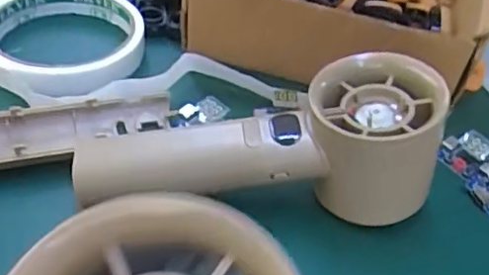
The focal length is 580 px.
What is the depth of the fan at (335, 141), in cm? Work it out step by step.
Opposite edges: (77, 145), (434, 168)
Actual span ~ 15.5 cm
Apparent span = sqrt((434 - 77)**2 + (168 - 145)**2) = 358 px
Depth = focal length * actual span / apparent span = 580 * 15.5 / 358 = 25.1 cm
